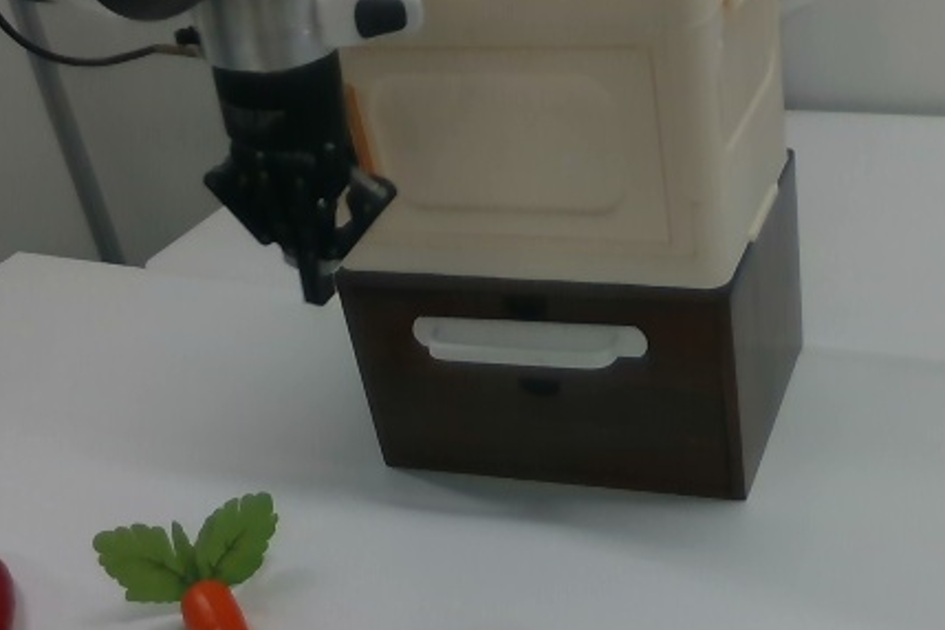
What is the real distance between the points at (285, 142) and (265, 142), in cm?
1.2
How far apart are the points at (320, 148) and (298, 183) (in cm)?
2.8
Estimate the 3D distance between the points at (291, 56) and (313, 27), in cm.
2.1
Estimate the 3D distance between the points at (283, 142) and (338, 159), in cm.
3.8
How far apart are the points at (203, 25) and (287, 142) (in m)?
0.081
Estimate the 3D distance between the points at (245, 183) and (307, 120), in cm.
9.5
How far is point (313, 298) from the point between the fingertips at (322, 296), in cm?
1.2
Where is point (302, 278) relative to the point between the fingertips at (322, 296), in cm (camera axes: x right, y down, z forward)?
-0.9, -1.0, -2.0
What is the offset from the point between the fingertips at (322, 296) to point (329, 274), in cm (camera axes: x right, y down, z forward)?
0.9, -1.3, -2.4
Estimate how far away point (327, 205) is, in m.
0.847
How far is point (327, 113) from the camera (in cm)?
80.3
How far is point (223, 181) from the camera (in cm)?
86.2
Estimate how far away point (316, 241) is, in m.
0.865
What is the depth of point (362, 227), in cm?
84.5
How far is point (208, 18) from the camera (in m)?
0.750
